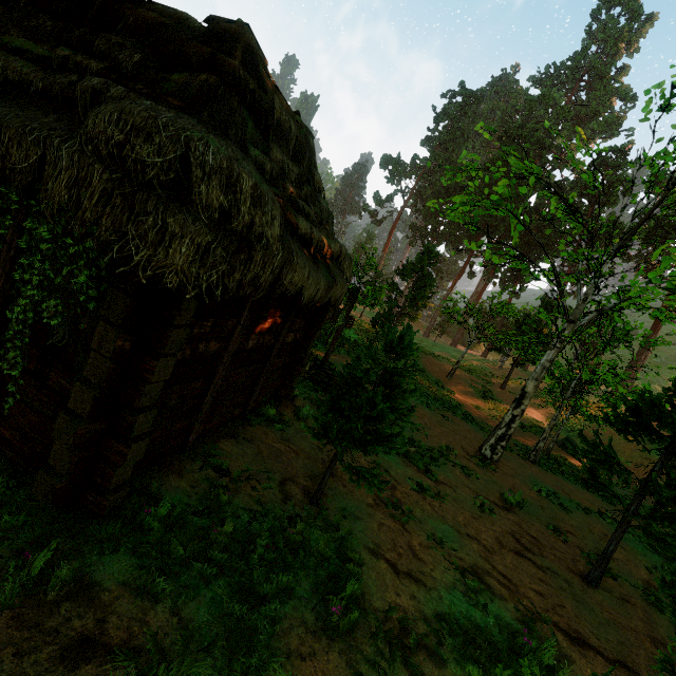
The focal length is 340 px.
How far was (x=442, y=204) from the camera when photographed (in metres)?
50.7

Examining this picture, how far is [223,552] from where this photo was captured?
176 inches

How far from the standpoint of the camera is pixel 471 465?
12.0m

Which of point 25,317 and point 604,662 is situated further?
point 604,662

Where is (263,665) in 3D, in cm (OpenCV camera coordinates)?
(-76, 336, 346)

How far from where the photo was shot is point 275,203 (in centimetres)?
418

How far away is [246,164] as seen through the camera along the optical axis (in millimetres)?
3768

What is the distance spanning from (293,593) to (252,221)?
4737 mm

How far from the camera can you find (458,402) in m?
21.5

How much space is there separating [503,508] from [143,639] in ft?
32.7

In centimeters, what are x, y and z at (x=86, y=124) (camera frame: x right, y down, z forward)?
(-237, -201, 317)

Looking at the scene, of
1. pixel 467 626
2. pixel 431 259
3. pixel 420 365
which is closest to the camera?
pixel 467 626

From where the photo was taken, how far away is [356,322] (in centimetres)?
3278

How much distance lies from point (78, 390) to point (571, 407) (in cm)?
2063

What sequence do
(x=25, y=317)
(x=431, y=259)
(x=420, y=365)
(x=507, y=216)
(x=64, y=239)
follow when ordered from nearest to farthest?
(x=64, y=239) → (x=25, y=317) → (x=420, y=365) → (x=431, y=259) → (x=507, y=216)

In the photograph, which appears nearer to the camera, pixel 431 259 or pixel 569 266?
pixel 431 259

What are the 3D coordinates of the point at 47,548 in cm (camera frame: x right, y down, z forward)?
(-281, 204, 327)

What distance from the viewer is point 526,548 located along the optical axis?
8.60m

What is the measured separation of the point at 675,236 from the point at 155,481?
49674mm

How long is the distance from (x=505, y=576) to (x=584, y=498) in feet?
30.2

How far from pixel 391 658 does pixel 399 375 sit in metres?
3.72

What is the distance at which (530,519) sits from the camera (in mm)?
10227

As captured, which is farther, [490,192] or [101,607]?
[490,192]
